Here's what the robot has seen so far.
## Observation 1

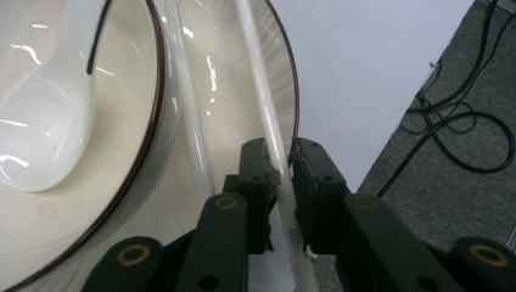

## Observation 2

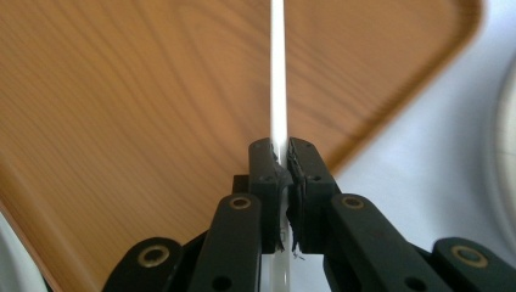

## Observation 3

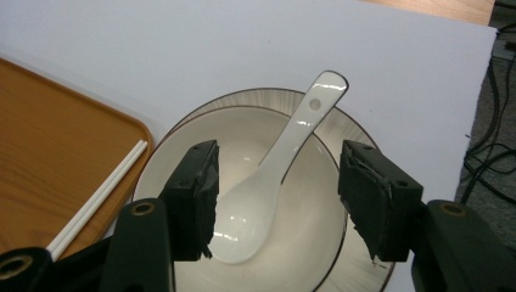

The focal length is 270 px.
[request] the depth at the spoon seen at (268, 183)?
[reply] 0.161 m from the camera.
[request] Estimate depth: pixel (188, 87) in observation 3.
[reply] It's 0.268 m away.
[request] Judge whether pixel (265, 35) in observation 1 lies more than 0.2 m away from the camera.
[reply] no
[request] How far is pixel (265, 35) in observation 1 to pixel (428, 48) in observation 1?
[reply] Roughly 0.106 m.
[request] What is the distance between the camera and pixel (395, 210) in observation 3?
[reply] Pixel (395, 210) in observation 3 sits about 0.069 m away.
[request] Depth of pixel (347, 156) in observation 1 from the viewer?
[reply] That's 0.140 m.
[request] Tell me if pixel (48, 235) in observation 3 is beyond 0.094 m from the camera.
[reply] yes
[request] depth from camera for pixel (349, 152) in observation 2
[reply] It's roughly 0.137 m from the lens.
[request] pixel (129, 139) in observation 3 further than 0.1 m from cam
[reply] yes
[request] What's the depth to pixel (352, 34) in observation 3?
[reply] Approximately 0.271 m.
